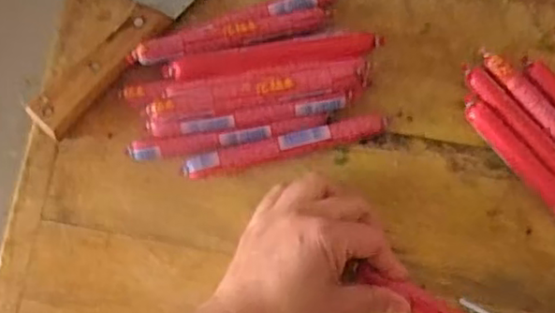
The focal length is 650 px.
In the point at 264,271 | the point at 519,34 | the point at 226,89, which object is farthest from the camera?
the point at 519,34

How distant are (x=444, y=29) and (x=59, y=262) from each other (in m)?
0.313

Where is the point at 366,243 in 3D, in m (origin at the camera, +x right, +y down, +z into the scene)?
(0.054, 0.052, 0.397)

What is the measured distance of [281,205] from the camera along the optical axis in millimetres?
418

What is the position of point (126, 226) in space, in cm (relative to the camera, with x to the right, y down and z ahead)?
(-10.1, 4.7, 44.1)

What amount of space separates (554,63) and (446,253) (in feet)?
0.529

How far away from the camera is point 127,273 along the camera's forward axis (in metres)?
0.432

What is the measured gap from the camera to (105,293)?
42.7cm

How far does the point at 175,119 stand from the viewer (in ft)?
1.409

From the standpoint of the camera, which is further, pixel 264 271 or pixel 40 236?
pixel 40 236

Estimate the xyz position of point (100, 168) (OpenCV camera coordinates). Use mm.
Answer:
(-122, 8, 452)

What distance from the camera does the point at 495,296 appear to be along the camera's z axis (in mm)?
438

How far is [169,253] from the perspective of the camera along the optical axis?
1.433ft

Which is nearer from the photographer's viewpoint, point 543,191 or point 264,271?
point 264,271

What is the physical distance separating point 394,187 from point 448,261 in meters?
0.062

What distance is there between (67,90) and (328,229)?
0.200 m

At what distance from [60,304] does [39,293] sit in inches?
0.60

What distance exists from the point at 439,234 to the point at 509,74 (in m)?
0.123

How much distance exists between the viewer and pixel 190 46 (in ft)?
1.467

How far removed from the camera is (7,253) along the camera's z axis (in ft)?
1.429

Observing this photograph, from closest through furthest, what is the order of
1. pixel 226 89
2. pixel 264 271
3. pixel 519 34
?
pixel 264 271 → pixel 226 89 → pixel 519 34

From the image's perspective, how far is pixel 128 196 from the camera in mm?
446
